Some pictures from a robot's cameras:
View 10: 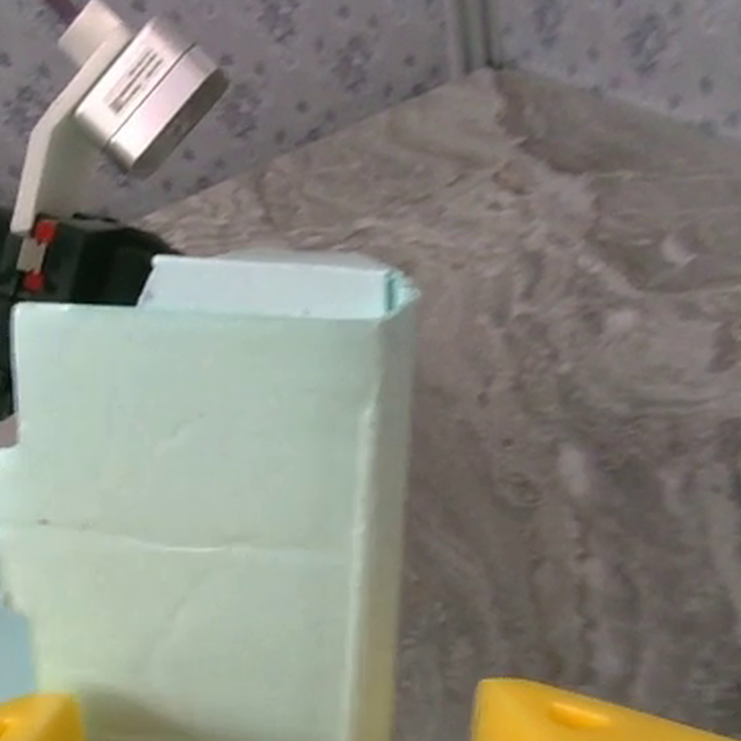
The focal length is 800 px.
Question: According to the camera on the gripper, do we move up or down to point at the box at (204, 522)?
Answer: up

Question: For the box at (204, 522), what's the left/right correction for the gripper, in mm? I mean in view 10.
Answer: 8 mm to the left

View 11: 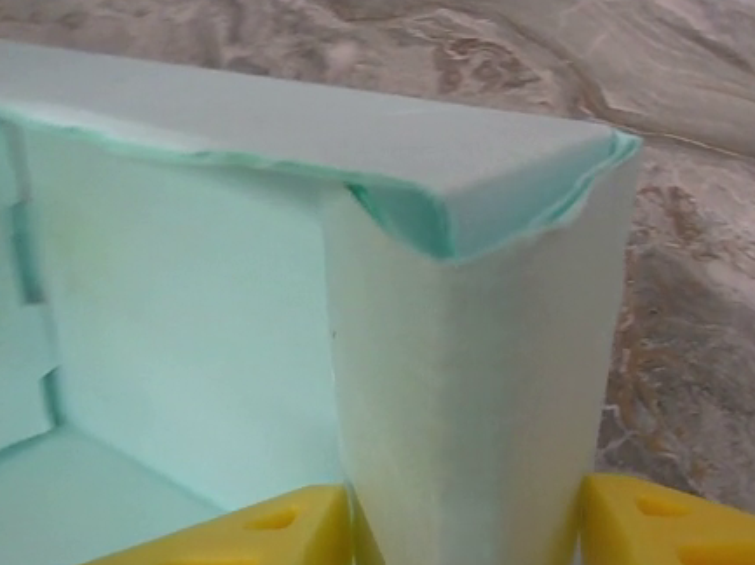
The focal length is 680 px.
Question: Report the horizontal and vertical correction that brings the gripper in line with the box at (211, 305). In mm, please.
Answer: 49 mm to the left, then 6 mm up

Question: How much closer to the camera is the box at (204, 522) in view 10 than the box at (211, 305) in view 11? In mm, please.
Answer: 50 mm

